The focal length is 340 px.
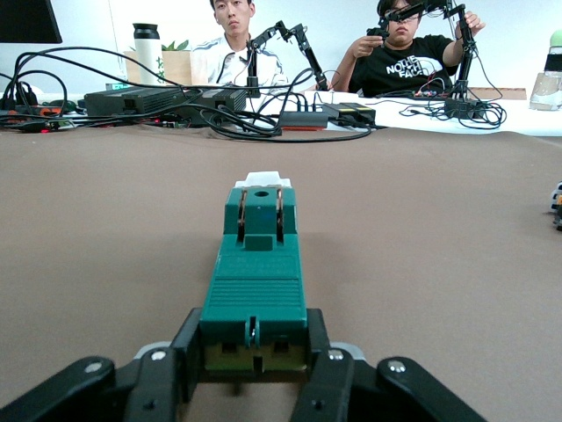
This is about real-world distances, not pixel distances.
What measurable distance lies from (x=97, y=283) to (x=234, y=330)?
0.115m

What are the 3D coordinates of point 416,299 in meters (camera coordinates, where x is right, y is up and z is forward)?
(0.075, -0.048, 0.191)

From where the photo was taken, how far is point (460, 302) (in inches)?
7.42

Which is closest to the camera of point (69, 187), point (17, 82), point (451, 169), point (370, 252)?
point (370, 252)

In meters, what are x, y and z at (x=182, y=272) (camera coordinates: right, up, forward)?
(-0.064, -0.036, 0.214)

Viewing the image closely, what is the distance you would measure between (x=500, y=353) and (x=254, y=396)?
0.114 m

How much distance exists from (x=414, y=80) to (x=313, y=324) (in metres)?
1.412

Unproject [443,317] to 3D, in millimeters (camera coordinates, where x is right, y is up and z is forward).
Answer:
(84, -54, 177)

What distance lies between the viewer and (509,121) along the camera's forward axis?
0.749 meters

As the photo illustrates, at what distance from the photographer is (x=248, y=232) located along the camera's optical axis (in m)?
0.189

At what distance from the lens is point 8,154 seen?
46.1 cm

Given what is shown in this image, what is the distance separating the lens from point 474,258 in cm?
23.0

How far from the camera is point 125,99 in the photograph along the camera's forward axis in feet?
2.160

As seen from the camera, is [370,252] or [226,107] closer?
[370,252]

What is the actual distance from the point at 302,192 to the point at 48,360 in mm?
245

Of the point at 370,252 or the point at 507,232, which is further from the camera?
the point at 507,232

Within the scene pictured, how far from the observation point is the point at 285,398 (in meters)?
0.135

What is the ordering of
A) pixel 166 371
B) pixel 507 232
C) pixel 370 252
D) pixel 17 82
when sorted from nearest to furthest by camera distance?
pixel 166 371, pixel 370 252, pixel 507 232, pixel 17 82

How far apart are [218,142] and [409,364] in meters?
0.472

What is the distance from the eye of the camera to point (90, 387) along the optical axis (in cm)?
10.0

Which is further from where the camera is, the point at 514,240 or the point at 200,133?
the point at 200,133

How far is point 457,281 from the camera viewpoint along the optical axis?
0.207m

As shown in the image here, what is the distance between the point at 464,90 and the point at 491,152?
586 mm
